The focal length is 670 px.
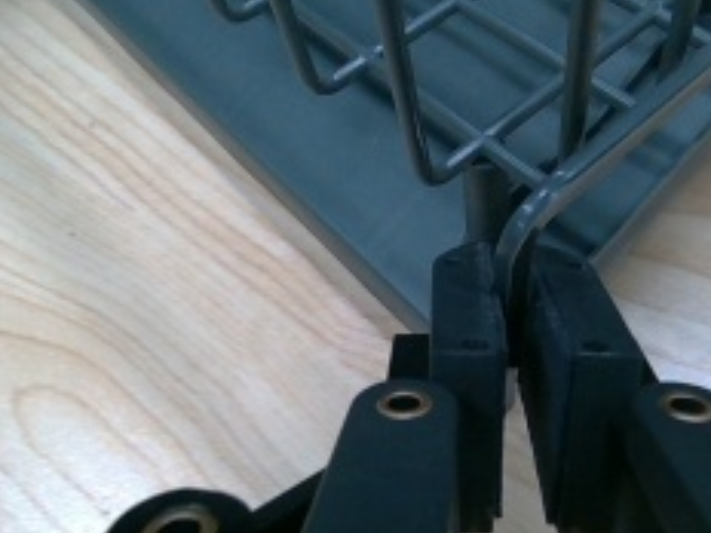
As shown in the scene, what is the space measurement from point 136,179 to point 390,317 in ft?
0.25

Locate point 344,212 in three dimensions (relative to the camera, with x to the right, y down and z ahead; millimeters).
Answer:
(-1, -10, 121)

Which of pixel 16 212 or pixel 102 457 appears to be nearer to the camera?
pixel 102 457

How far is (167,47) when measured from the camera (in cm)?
16.6

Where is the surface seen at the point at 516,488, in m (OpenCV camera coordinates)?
(0.027, 0.038, 0.109)

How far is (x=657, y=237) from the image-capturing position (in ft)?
0.44

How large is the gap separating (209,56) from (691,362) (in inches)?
4.82

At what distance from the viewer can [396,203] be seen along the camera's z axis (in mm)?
117

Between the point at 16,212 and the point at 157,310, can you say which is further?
the point at 16,212

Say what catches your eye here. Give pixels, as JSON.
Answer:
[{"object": "rack", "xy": [525, 234]}]

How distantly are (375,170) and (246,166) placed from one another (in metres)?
0.05

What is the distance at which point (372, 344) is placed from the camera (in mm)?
135

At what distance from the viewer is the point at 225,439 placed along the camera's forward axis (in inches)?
5.18

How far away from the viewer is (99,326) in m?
0.15

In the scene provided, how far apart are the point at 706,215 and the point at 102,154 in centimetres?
14.5

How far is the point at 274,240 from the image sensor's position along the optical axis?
153mm

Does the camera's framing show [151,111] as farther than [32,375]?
Yes

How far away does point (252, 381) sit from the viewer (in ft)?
0.45
